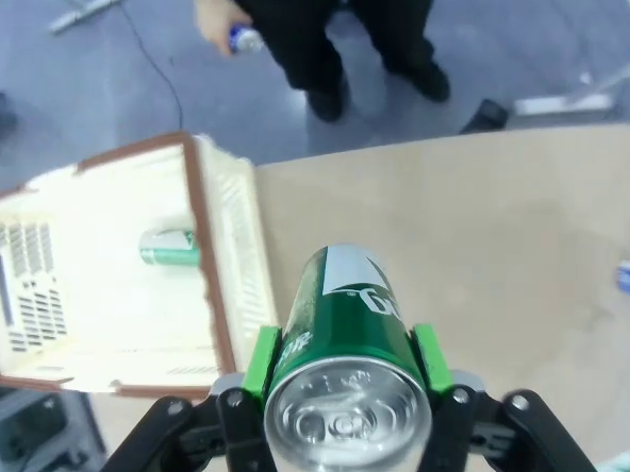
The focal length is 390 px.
<question>Is it pixel (142, 94) or pixel (369, 469) that's farther from the camera?</question>
<answer>pixel (142, 94)</answer>
<question>I'm wondering how far pixel (142, 94) is from pixel (369, 469). (in centimetres)</question>
<answer>around 168.5 cm</answer>
<question>Along the viewing direction, how far away is pixel (552, 464)? (in centimetres)</question>
<answer>around 6.6 cm</answer>
<question>Compare the depth of pixel (531, 297) and pixel (243, 78); which is closer to the camera?</question>
<answer>pixel (531, 297)</answer>
